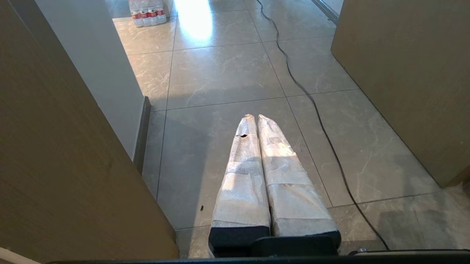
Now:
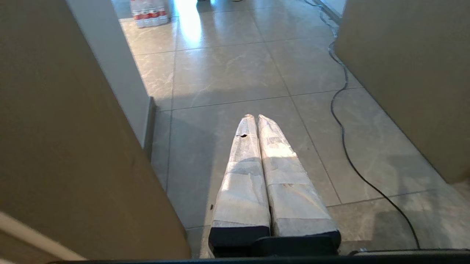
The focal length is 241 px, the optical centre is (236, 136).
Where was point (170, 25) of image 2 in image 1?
[168, 24]
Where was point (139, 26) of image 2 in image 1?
[138, 25]
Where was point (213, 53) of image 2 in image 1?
[210, 53]
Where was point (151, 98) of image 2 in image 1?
[146, 98]
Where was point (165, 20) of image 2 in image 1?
[163, 20]
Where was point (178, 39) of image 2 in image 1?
[175, 39]
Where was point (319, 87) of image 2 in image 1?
[315, 89]
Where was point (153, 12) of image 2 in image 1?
[151, 11]
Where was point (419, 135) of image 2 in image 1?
[413, 138]
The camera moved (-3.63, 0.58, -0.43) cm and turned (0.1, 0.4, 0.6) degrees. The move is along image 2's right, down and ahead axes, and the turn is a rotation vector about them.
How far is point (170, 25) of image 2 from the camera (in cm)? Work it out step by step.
Same point in image 1: (168, 24)
Lens distortion: small
Without the rotation = (168, 24) rotated by (-0.1, -0.4, -0.6) degrees = (165, 25)
Disparity in x = 165 - 170 = -5 px, too small to triangulate
Depth ~ 189.7 cm
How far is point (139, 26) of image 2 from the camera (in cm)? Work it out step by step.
Same point in image 1: (138, 25)
Lens distortion: small
Without the rotation = (138, 25) rotated by (-0.1, -0.4, -0.6) degrees = (135, 26)
Disparity in x = 135 - 139 = -4 px, too small to triangulate
Depth ~ 186.7 cm
